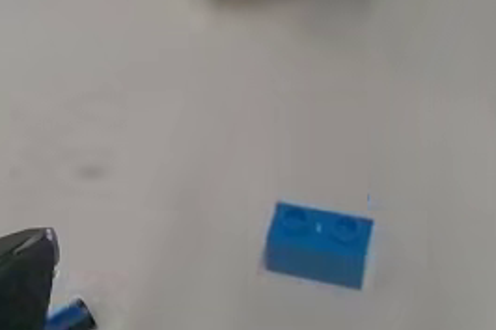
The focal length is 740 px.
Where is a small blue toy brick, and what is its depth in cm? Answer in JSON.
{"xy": [312, 245], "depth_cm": 23.0}
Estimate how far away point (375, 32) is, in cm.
30.8
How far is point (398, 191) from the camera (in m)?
0.261
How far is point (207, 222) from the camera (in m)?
0.255
